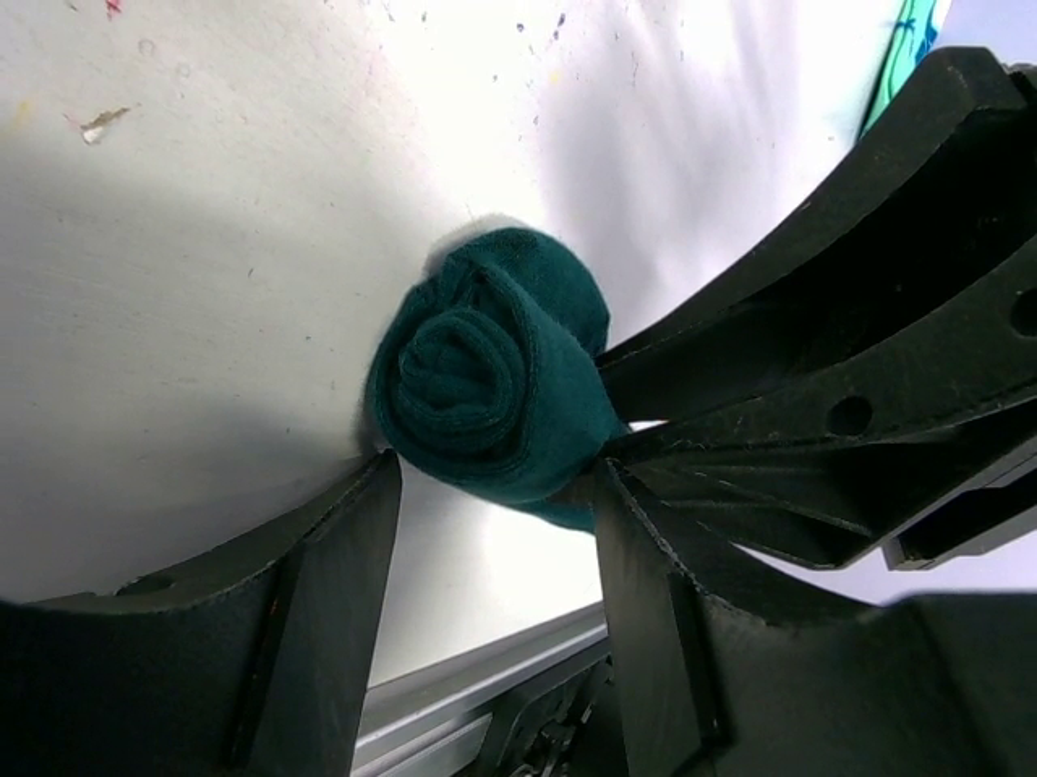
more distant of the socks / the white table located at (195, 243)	The socks.
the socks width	5.5 cm.
